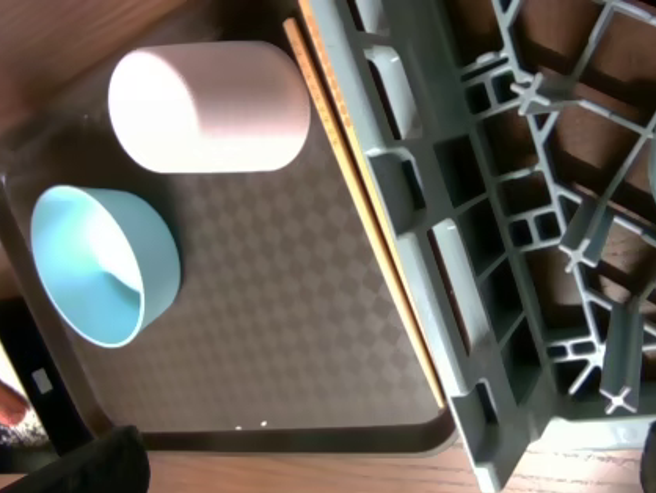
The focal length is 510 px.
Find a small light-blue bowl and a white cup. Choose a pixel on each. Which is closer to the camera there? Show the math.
Small light-blue bowl: pixel (102, 242), depth ≈ 40.4 cm
White cup: pixel (207, 99), depth ≈ 23.5 cm
Comparison: 23.5 < 40.4
Closer: white cup
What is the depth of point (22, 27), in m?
0.384
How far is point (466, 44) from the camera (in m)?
0.244
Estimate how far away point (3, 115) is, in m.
0.429
